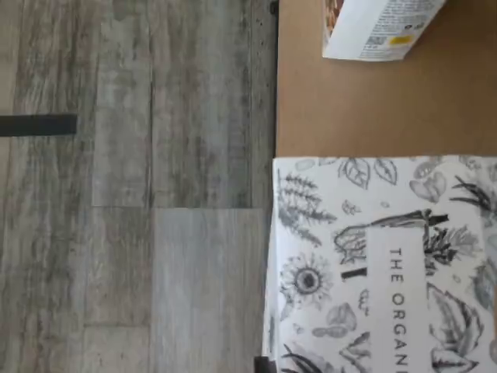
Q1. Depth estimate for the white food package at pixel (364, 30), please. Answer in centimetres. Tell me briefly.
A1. About 29.1 cm from the camera.

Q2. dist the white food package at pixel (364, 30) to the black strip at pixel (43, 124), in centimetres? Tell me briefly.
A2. It's about 27.8 cm.

